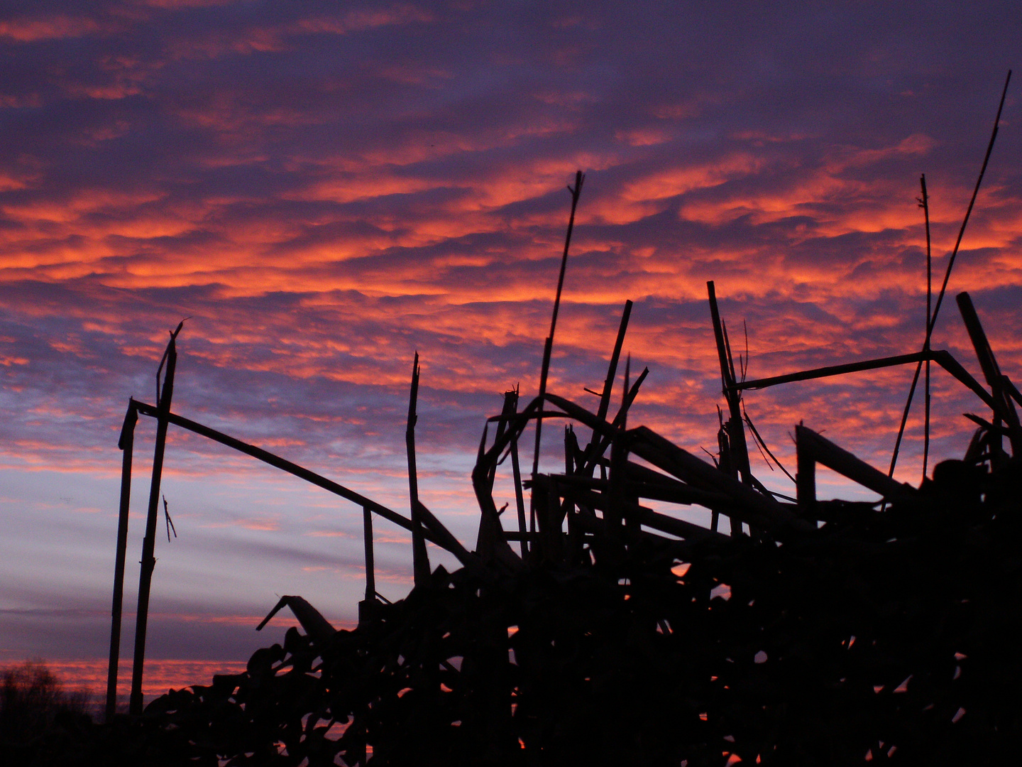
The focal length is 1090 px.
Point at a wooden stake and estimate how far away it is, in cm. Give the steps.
Pixel: (949, 275)
Opposite edges: (887, 474), (1010, 69)
Apparent size = √((1010 − 887)² + (474 − 69)²) = 423 px
Physical size ≈ 55.0 cm
Distance from the camera = focal length × physical size / apparent size = 1090 × 55.0 / 423 = 141.7 cm
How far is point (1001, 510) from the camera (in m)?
0.89
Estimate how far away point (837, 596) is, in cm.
93.2
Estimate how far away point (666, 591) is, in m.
1.00
